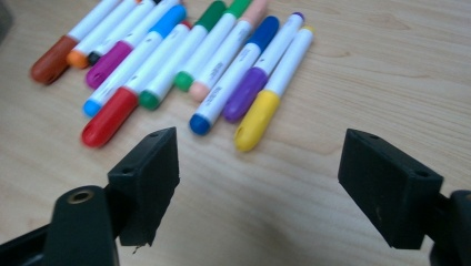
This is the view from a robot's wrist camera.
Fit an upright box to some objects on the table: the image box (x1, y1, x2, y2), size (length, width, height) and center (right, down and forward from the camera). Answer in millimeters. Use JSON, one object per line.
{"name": "yellow marker", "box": [234, 27, 314, 152], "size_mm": [132, 17, 17], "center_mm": [35, -38, 184]}
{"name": "blue marker", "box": [189, 16, 279, 135], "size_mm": [130, 15, 16], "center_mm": [5, -49, 192]}
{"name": "red marker", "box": [81, 21, 191, 147], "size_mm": [129, 15, 16], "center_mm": [-68, -41, 187]}

